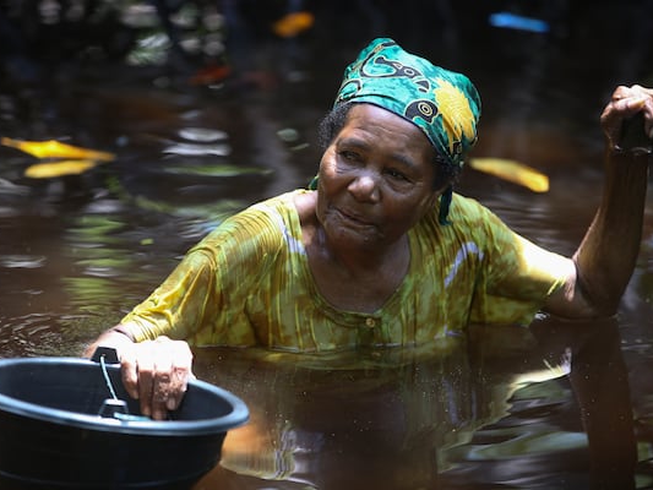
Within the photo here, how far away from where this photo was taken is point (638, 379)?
6969 millimetres

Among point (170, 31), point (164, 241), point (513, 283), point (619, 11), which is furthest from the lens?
point (619, 11)

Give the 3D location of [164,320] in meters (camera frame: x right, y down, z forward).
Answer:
(-0.43, 0.20, 6.15)

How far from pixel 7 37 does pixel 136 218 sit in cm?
547

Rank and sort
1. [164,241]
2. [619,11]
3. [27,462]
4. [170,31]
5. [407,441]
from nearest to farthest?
[27,462], [407,441], [164,241], [170,31], [619,11]

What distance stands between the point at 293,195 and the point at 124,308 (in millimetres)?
1135

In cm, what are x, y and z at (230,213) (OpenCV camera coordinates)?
(-38, -13, 930)

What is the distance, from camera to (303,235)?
6.62m

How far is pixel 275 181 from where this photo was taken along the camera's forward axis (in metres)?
10.1

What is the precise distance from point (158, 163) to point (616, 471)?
512 centimetres

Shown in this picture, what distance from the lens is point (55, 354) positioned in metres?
7.00

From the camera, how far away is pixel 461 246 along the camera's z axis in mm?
6936

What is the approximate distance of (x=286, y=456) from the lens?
19.1 ft

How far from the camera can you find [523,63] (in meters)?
15.5

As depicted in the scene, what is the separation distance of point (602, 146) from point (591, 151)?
6.2 inches

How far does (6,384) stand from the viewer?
482 cm

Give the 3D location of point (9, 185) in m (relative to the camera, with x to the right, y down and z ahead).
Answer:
(-1.35, -0.25, 9.82)

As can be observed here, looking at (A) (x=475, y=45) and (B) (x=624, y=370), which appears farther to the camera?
(A) (x=475, y=45)

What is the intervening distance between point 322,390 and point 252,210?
1.79 ft

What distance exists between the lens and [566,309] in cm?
732

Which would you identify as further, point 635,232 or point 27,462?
point 635,232

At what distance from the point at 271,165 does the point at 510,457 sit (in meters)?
4.84

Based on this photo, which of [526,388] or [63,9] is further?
[63,9]
